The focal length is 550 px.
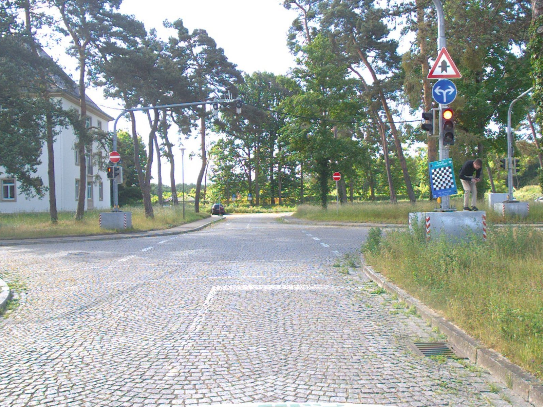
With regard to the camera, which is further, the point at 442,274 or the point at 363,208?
the point at 363,208

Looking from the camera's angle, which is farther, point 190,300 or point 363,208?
point 363,208

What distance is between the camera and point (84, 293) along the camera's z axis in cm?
1003

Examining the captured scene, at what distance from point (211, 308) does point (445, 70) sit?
8674 millimetres

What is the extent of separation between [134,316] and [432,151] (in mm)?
32404

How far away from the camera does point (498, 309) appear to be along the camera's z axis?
6.32m

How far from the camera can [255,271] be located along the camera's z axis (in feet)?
39.0

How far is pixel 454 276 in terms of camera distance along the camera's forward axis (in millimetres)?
8333

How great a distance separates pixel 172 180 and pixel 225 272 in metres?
54.9

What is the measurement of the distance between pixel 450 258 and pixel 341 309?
2468mm

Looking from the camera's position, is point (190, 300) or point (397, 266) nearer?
point (190, 300)

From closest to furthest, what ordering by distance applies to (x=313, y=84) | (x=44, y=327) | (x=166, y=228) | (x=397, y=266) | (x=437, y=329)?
(x=437, y=329)
(x=44, y=327)
(x=397, y=266)
(x=166, y=228)
(x=313, y=84)

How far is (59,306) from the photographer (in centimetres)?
897

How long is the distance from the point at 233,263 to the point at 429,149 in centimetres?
2651

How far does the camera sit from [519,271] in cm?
906

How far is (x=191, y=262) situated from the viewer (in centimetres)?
1434

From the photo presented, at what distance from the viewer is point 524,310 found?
234 inches

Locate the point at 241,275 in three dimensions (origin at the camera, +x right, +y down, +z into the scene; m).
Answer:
(-0.63, 1.44, 11.44)

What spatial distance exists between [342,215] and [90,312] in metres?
31.5

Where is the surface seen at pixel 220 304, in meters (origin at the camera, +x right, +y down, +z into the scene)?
(-0.75, 1.44, 8.17)

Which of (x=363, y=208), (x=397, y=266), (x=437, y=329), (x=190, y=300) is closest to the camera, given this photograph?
(x=437, y=329)

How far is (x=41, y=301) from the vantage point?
971cm

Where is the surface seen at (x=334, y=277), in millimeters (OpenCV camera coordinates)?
(1289, 1438, 11162)
